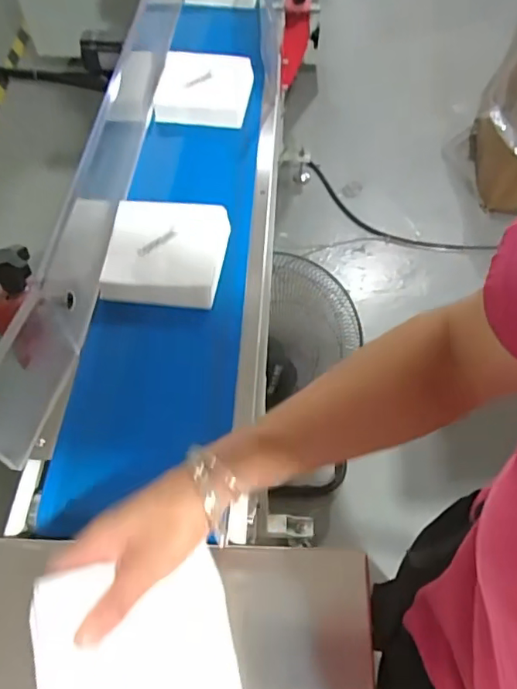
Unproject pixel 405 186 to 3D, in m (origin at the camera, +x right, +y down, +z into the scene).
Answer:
(0.519, -0.557, 1.904)

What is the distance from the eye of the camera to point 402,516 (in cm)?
126.5

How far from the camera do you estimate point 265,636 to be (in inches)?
34.84

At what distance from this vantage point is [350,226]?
6.063 feet

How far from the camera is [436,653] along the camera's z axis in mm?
384

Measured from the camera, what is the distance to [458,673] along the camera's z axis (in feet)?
1.162

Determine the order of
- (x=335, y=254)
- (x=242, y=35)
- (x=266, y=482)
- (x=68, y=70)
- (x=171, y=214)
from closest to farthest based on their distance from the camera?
(x=266, y=482)
(x=171, y=214)
(x=242, y=35)
(x=335, y=254)
(x=68, y=70)

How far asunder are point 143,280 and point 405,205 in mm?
1539

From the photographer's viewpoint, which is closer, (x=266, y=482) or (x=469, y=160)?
(x=266, y=482)

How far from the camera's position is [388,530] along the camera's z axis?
1266 mm

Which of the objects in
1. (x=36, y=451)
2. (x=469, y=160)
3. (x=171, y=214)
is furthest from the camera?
(x=469, y=160)

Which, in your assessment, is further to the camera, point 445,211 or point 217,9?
point 445,211

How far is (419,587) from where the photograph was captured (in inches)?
17.26

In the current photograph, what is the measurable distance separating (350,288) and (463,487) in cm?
69.3

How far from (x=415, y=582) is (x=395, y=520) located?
875 mm

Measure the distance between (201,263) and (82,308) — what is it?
0.127 metres

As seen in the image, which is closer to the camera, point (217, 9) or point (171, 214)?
point (171, 214)

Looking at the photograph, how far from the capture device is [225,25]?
899 mm

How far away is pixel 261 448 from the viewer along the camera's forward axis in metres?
0.362

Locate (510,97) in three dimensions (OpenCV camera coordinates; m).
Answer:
(0.701, -0.686, 1.493)

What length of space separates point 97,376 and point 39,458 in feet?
0.461

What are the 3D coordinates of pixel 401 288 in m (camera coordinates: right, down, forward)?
(0.450, -0.175, 1.689)

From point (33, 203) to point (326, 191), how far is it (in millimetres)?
1091
